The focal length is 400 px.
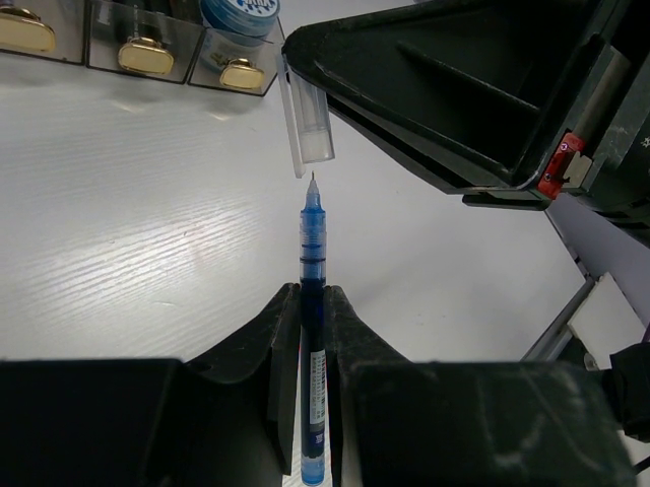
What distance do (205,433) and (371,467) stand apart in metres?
0.023

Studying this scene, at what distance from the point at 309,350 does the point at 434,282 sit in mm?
317

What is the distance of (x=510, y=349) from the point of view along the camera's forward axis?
45.8 centimetres

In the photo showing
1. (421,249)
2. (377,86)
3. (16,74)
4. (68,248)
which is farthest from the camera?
(421,249)

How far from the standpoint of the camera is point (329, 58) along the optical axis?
120mm

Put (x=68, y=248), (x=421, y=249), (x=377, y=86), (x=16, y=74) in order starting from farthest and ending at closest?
(x=421, y=249), (x=16, y=74), (x=68, y=248), (x=377, y=86)

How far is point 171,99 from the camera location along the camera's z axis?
1.137 ft

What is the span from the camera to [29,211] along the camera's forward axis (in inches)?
10.16

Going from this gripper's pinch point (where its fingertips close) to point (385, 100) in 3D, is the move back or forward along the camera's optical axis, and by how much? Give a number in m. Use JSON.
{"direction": "back", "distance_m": 0.026}

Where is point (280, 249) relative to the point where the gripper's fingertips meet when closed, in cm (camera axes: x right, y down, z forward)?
(-3.5, -1.6, 19.8)

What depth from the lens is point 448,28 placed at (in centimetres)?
12.5

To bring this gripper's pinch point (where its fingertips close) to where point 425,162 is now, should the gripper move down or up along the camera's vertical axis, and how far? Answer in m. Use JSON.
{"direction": "up", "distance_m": 0.048}

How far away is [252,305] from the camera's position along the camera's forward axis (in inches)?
12.39

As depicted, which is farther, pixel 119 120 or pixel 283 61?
pixel 119 120

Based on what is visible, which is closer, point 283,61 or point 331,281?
point 283,61

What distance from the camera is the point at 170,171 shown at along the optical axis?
0.321 m

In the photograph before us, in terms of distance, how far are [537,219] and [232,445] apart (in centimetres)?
64.9

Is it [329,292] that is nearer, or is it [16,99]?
[329,292]

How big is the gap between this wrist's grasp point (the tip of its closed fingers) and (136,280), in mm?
181

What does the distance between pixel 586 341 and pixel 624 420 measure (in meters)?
0.179

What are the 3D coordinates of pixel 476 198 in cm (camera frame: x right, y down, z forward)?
(6.0, -2.0, 15.9)

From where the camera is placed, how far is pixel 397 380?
1.30 inches

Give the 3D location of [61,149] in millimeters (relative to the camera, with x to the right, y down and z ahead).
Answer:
(-192, -72, 283)

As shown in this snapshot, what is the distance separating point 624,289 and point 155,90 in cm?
73.4

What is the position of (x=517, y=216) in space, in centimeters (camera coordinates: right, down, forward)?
(27.7, -4.8, 57.7)

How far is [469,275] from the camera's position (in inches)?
18.45

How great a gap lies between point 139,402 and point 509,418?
1.17 inches
